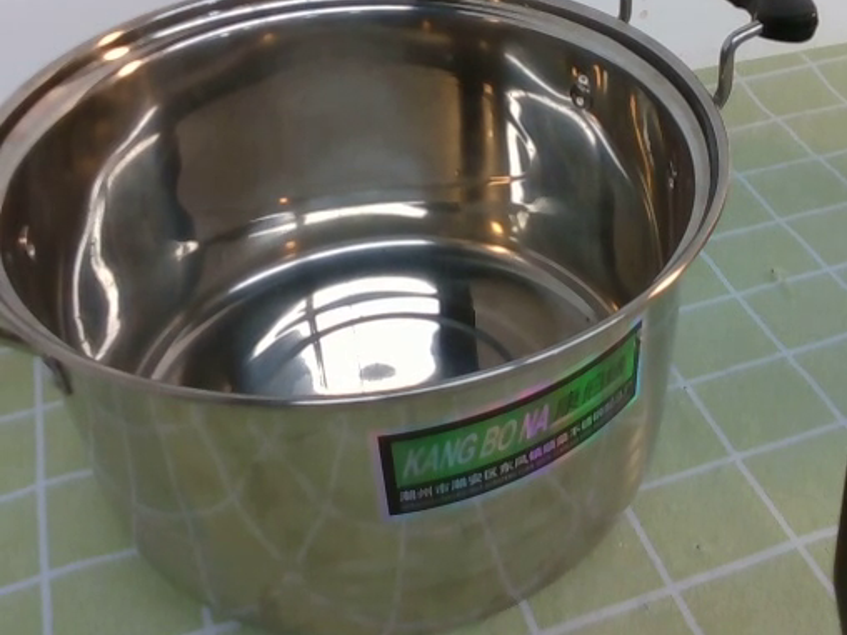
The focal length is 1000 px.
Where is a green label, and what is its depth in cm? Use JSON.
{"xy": [439, 465], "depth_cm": 25.5}
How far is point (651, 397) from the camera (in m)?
0.309
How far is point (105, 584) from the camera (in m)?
0.334
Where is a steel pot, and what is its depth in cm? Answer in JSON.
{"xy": [350, 239], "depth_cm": 45.1}
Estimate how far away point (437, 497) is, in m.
0.264
